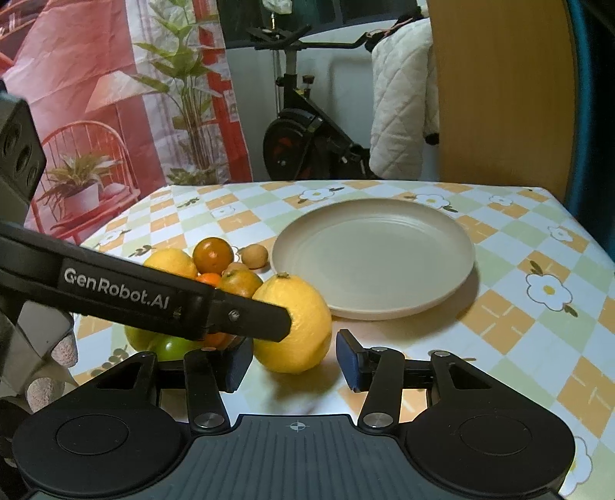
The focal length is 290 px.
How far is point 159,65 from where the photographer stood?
0.767 meters

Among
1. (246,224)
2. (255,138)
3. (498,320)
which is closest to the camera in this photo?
(498,320)

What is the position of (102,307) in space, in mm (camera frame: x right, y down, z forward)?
(-58, 11, 71)

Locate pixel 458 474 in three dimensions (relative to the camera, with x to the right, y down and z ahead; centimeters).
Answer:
(3.0, 3.8, 3.6)

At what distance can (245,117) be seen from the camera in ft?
4.661

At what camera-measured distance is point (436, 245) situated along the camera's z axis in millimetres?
266

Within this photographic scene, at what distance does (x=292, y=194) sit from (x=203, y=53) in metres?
0.900

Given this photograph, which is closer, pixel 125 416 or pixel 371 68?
pixel 125 416

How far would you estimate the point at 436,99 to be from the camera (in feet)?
1.983

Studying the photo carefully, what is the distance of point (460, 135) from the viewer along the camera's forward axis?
19.06 inches

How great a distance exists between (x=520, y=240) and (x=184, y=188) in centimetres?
65.6

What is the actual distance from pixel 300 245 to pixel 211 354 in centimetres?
21.4

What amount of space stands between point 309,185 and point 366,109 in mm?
999

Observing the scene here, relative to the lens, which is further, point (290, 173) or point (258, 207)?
point (290, 173)

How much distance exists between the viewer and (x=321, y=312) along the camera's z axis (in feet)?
0.495

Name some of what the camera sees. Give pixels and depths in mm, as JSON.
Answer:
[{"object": "green fruit", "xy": [173, 346], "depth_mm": 169}]

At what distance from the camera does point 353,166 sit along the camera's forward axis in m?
1.069

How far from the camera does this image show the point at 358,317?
198 millimetres
